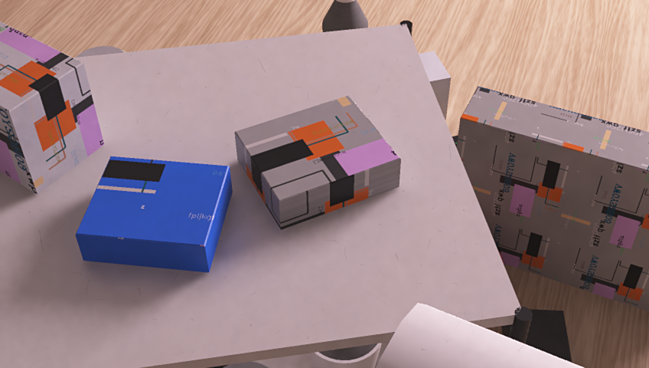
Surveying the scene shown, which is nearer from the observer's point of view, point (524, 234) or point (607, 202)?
point (607, 202)

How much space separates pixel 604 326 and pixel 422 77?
38.4cm

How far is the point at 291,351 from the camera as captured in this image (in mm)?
504

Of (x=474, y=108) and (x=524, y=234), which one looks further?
(x=524, y=234)

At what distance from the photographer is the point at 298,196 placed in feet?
1.808

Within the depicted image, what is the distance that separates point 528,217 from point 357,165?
381 mm

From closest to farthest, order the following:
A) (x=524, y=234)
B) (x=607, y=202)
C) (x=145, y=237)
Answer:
(x=145, y=237) → (x=607, y=202) → (x=524, y=234)

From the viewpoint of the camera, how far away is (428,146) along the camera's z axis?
0.623 m

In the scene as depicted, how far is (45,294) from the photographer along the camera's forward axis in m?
0.530

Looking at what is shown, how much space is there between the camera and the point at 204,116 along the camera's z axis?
649 mm

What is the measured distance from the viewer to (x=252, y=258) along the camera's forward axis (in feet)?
1.799

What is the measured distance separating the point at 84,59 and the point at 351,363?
0.346 m

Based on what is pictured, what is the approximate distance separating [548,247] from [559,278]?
47 millimetres

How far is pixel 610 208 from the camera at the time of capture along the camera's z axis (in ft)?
2.759

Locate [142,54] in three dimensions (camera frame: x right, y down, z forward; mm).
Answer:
(-149, -106, 706)

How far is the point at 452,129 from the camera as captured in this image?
1.121 metres

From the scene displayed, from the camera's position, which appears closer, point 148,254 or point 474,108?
point 148,254

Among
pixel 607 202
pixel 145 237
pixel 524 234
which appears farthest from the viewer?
pixel 524 234

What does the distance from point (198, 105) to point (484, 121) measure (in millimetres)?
314

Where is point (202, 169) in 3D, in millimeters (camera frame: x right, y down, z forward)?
(-81, -9, 570)

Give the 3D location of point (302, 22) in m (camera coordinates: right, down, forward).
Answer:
(-0.033, -0.244, 1.299)

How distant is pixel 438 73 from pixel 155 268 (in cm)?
63.4

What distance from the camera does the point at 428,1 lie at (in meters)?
1.338
